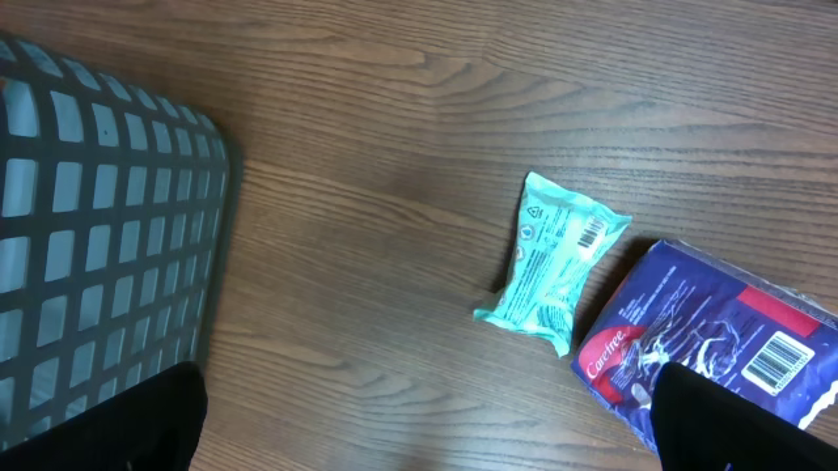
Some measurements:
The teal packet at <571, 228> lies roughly 0.26 m from the fingertips.
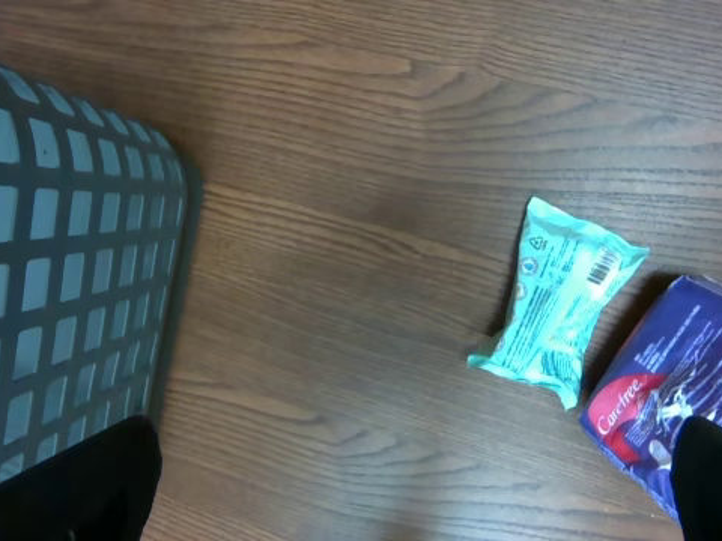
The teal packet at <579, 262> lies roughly 0.26 m from the fingertips.
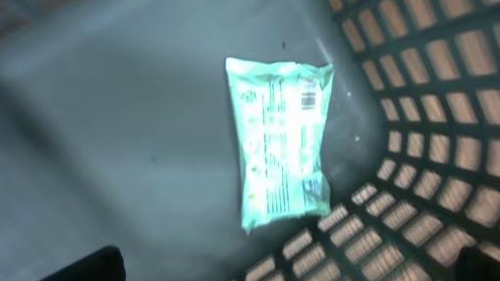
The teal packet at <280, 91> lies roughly 0.17 m from the fingertips.
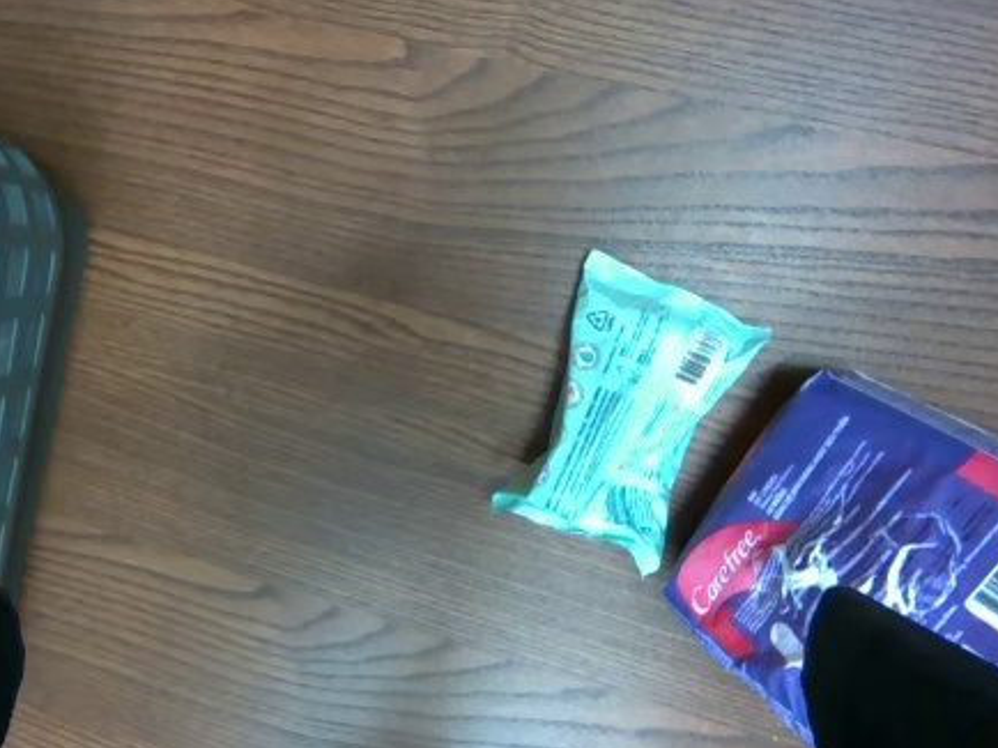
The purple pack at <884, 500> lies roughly 0.24 m from the fingertips.
